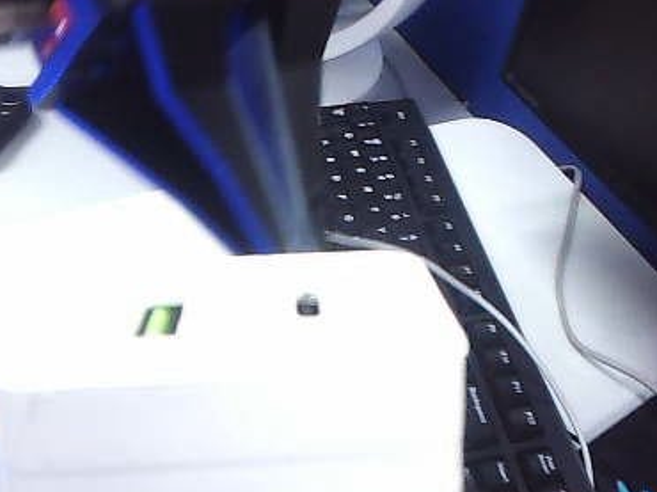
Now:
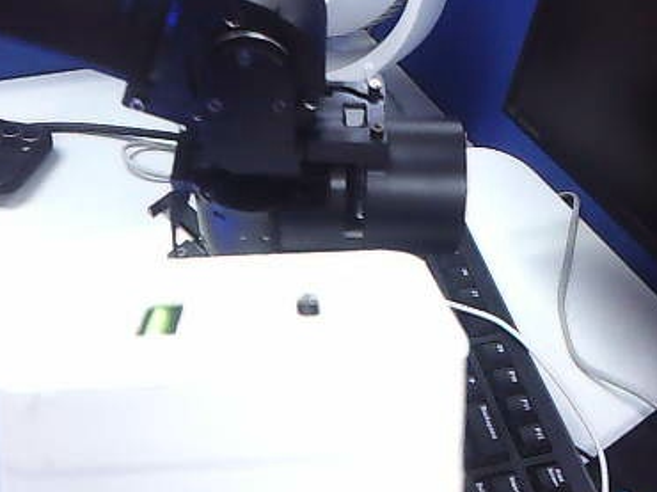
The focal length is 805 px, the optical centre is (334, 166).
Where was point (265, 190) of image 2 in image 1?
moved
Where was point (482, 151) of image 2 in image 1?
[480, 122]
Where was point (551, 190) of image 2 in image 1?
[551, 163]
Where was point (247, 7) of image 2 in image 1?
moved
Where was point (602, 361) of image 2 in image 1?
[600, 343]
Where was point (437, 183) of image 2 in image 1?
moved
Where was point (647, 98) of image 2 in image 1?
[653, 66]
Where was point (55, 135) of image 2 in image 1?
hidden
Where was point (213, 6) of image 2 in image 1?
moved
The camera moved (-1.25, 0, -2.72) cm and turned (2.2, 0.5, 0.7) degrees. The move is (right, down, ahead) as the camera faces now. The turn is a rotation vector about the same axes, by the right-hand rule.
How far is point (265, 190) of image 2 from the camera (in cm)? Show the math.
In image 1: it moved, so can't triangulate
Depth ≈ 31.9 cm
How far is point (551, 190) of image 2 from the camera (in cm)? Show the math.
In image 1: (551, 163)
Lens distortion: small
Without the rotation = (551, 163) rotated by (-2.2, -0.5, -0.7) degrees = (544, 191)
Disparity in x = 544 − 551 = -7 px, too small to triangulate
Depth ≈ 70.3 cm
